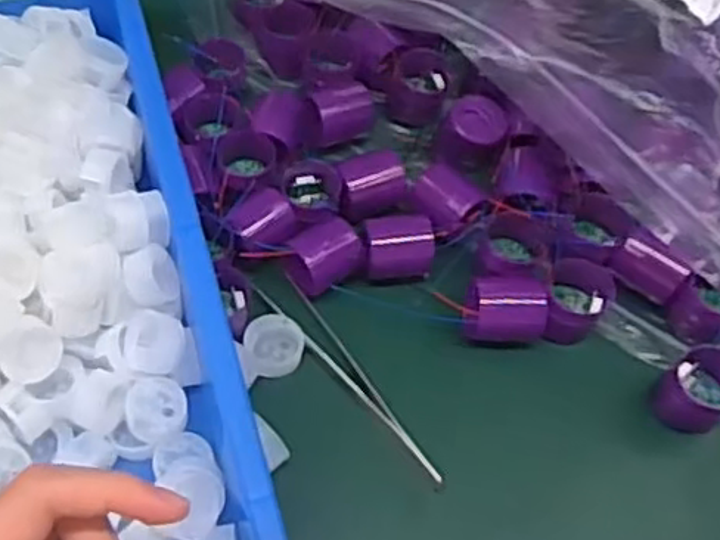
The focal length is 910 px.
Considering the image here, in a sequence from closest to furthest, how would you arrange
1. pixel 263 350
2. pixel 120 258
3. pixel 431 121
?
pixel 120 258
pixel 263 350
pixel 431 121

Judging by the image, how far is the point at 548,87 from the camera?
38.2cm

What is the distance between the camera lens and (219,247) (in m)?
0.427

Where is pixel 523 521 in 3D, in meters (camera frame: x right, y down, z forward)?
(0.067, 0.108, 0.406)

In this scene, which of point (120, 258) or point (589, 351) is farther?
point (589, 351)

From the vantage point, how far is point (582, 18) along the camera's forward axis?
0.404 metres

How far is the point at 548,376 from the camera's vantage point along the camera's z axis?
0.441 metres

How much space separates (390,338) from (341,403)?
0.040 metres

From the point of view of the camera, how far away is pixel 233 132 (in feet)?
1.501

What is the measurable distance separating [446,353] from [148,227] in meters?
0.151

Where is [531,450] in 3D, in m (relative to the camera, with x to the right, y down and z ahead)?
(0.074, 0.081, 0.424)

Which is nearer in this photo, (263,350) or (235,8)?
(263,350)

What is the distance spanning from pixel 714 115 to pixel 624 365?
117mm

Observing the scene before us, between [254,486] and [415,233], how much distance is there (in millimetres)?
158

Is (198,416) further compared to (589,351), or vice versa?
(589,351)

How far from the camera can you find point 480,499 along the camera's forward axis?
1.336 feet

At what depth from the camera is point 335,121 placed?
0.478 m

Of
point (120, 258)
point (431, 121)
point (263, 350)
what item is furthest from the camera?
point (431, 121)

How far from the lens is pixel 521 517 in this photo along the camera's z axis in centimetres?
40.7

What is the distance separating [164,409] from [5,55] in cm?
19.5

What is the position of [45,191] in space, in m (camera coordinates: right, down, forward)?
(-0.143, -0.036, 0.397)

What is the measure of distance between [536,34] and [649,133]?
60 mm

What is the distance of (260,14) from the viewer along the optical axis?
1.664ft
